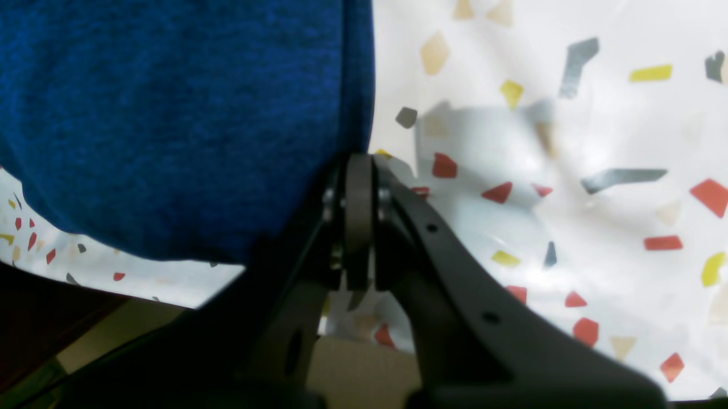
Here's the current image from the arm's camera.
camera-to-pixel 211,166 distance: 11.2 cm.
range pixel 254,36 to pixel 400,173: 6.4 cm.
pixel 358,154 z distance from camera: 10.3 cm.
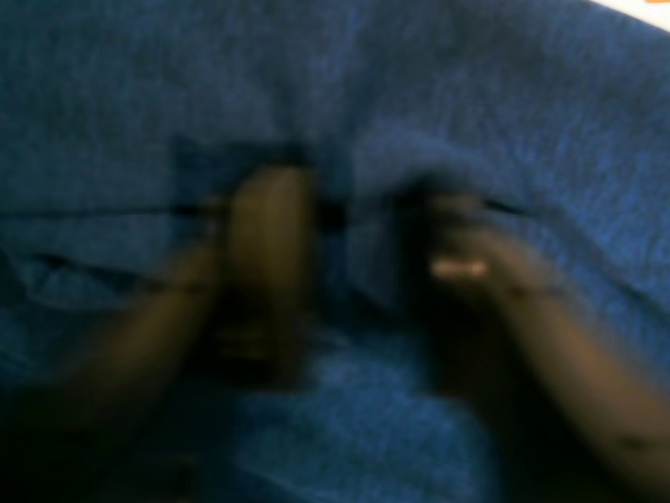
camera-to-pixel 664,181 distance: 11.7 cm.
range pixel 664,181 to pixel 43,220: 14.4 cm.
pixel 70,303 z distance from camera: 12.6 cm.
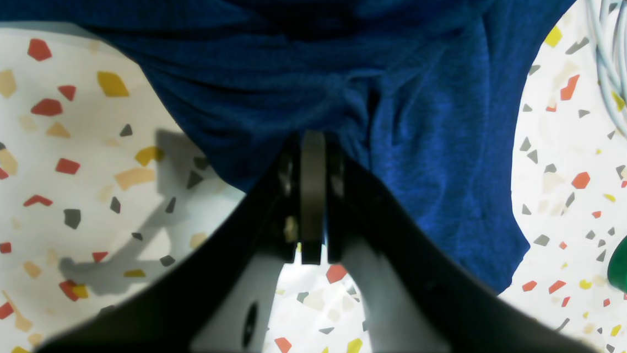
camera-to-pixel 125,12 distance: 12.3 cm.
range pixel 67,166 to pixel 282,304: 13.1 cm.
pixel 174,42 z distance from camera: 13.0 cm.
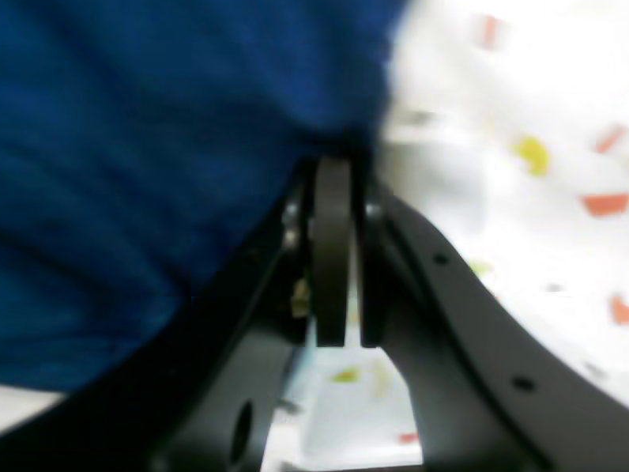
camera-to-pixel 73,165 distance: 12.6 cm.
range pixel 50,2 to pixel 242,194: 6.6 cm.
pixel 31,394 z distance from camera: 15.3 cm.
